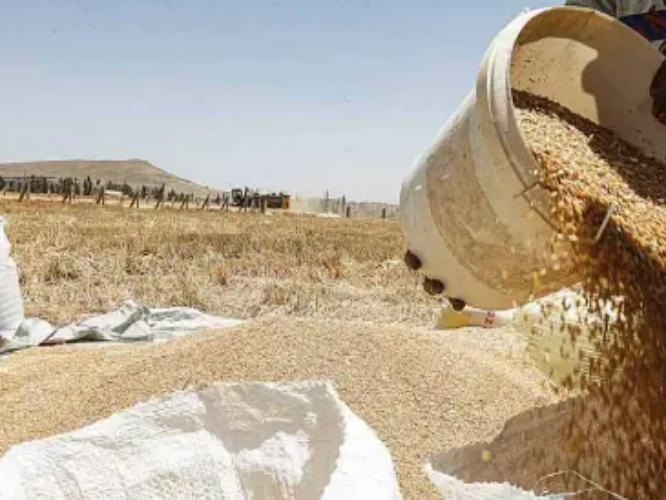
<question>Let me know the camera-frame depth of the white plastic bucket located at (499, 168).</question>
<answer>about 130.2 centimetres</answer>
